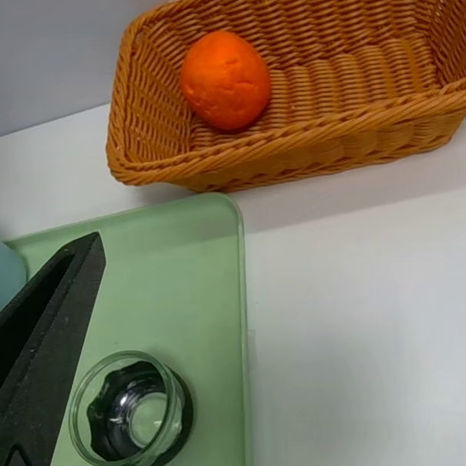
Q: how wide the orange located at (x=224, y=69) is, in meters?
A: 0.077 m
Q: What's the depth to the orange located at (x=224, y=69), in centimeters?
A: 39.4 cm
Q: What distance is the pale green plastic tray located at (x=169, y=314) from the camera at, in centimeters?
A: 40.6 cm
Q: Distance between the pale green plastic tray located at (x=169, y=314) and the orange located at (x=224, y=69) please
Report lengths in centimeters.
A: 19.9 cm
